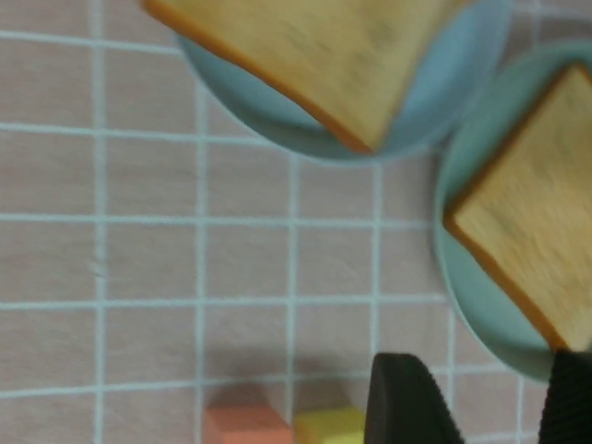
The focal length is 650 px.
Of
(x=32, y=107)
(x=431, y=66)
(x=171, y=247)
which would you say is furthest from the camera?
(x=431, y=66)

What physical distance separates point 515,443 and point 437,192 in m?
0.16

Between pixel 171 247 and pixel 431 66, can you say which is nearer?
pixel 171 247

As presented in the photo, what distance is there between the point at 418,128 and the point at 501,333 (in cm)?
12.9

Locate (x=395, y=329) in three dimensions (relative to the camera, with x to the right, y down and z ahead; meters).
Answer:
(0.054, 0.059, 0.358)

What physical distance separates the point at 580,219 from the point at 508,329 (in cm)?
7.3

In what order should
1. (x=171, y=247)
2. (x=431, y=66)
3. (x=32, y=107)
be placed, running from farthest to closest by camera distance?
(x=431, y=66) > (x=171, y=247) > (x=32, y=107)

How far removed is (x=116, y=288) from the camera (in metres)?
0.30

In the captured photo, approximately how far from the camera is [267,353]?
0.33m

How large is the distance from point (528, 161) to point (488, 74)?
0.05 m

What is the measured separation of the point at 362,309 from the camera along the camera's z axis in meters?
0.35

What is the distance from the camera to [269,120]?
12.63 inches

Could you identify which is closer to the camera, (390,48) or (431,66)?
(390,48)

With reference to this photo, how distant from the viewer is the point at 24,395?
28.6 cm

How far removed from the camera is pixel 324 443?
0.30 m

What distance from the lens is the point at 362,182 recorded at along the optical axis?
0.35m

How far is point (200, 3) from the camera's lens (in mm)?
262

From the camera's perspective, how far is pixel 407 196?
359mm

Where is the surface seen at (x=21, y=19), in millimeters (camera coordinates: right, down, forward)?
(-122, -90, 283)

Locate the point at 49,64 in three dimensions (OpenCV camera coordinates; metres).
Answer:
(-0.111, -0.071, 0.288)

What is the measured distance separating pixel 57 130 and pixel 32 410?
0.13 m

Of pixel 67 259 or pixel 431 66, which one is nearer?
pixel 67 259

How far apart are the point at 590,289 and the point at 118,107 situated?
27.7 cm
